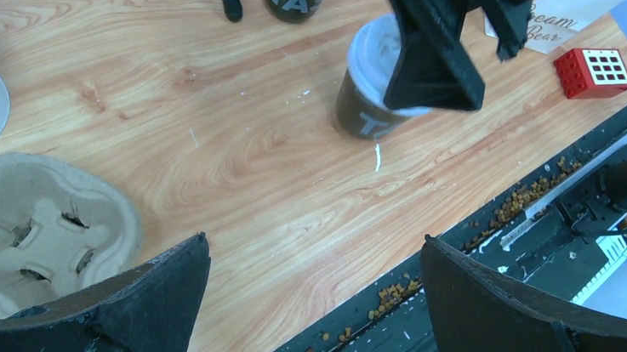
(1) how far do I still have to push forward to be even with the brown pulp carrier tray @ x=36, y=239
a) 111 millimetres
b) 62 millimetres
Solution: b)
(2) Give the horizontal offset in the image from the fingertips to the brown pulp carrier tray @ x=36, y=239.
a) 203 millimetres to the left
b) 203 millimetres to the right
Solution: a)
